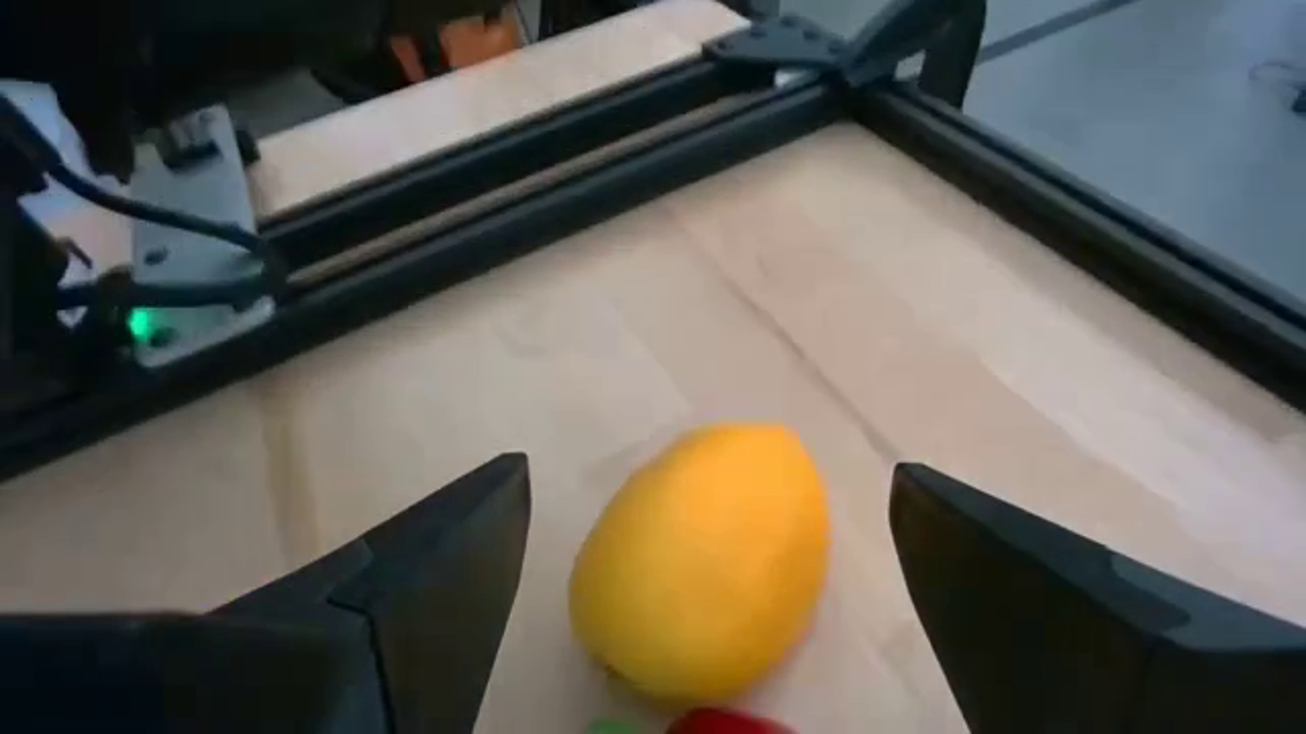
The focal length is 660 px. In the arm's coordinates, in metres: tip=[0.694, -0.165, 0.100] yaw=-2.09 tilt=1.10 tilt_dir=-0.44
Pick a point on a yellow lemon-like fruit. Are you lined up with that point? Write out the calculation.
Yellow lemon-like fruit: at (705, 561)
Spot straight below the gripper: (739, 597)
Offset right in the image ≈ -0.006 m
Offset up in the image ≈ 0.007 m
Image right, in the arm's axes = (cos(yaw), sin(yaw)) = (cos(-2.09), sin(-2.09)) = (-0.496, -0.868)
Image up, in the arm's axes = (-sin(yaw), cos(yaw)) = (0.868, -0.496)
Move = offset right * image right + offset up * image up = -0.006 * (-0.496, -0.868) + 0.007 * (0.868, -0.496) = (0.009, 0.002) m
Goal = tip + move = (0.694, -0.165) + (0.009, 0.002) = (0.703, -0.163) m
Length of the move = sqrt(0.009^2 + 0.002^2) = 0.009 m
Lined up (within 0.02 m)? 0.009 < 0.02, so yes
